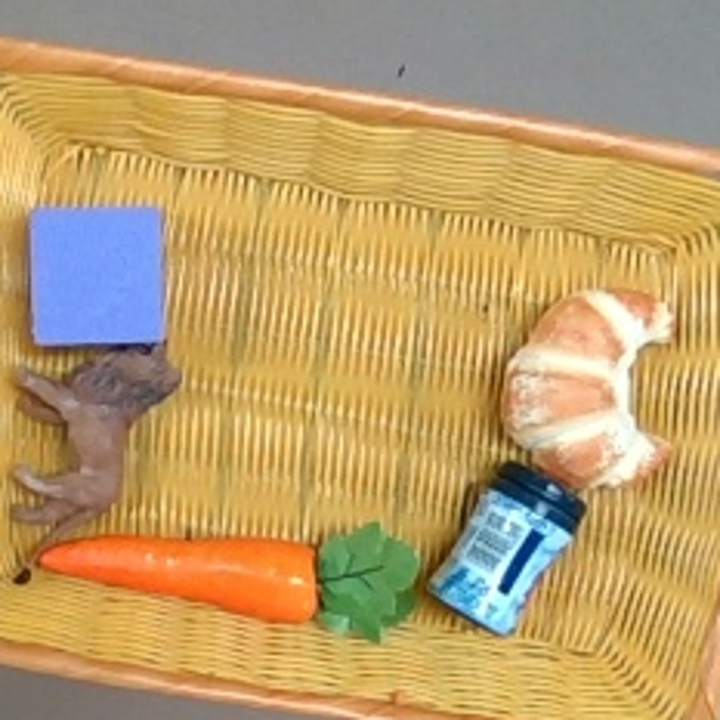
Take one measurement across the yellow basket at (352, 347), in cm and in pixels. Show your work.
Physical span ≈ 28.5 cm
Opposite edges: (297, 709), (391, 101)
Apparent span = √((391 - 297)² + (709 - 101)²) = 615 px
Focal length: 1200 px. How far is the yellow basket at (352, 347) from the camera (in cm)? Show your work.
Depth = focal length × physical span / apparent span = 1200 × 28.5 / 615 = 55.6 cm
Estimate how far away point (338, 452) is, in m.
0.620
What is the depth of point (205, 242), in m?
0.603
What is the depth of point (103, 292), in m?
0.545
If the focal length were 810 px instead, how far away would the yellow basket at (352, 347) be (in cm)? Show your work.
Depth = focal length × physical span / apparent span = 810 × 28.5 / 615 = 37.5 cm
